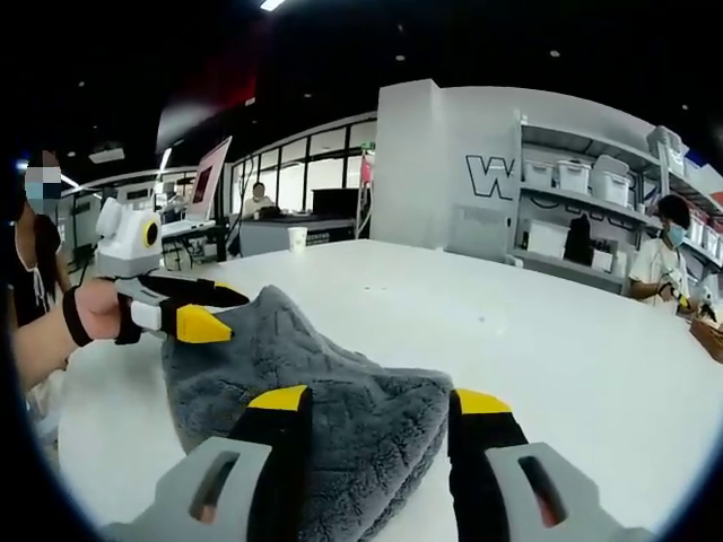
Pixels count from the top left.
distance camera to the point at 451,115: 2.16 m.
distance camera to the point at 205,164: 0.59 m.
distance camera to the point at 512,256: 1.54 m.
distance camera to the point at 234,400: 0.12 m.
distance camera to the point at 354,471: 0.09 m.
distance camera to the point at 507,185: 2.07 m.
the point at 507,185–the point at 512,256 distance: 1.05 m.
distance from camera to the point at 353,447: 0.10 m.
